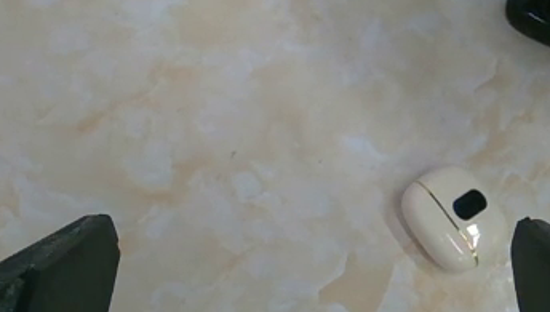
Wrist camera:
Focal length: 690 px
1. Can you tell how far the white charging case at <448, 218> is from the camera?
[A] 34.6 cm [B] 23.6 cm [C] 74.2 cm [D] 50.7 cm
A
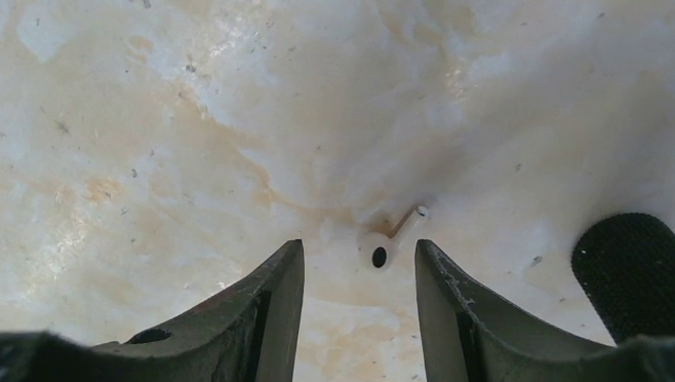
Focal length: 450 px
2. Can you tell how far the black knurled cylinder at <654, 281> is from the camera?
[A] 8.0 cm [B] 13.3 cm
B
